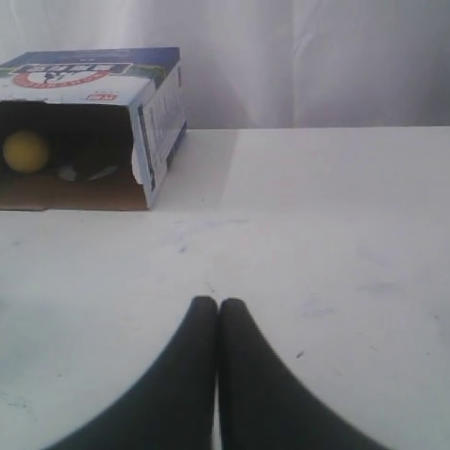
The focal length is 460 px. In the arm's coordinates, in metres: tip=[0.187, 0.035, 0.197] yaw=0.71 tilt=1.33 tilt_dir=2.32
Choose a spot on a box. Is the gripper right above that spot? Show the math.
Box: at (105, 108)
Spot straight below the gripper: below the image
Gap right in the image ≈ -0.125 m
Gap up in the image ≈ 0.374 m
Image right, in the arm's axes = (cos(yaw), sin(yaw)) = (cos(0.71), sin(0.71)) = (0.758, 0.652)
Image up, in the arm's axes = (-sin(yaw), cos(yaw)) = (-0.652, 0.758)
Move = gap right * image right + gap up * image up = -0.125 * (0.758, 0.652) + 0.374 * (-0.652, 0.758) = (-0.339, 0.202) m
New position = tip + move = (0.187, 0.035) + (-0.339, 0.202) = (-0.152, 0.237) m
Distance to move = sqrt((-0.339)^2 + 0.202^2) = 0.395 m
Lined up (within 0.02 m)? 0.395 >= 0.02, so no
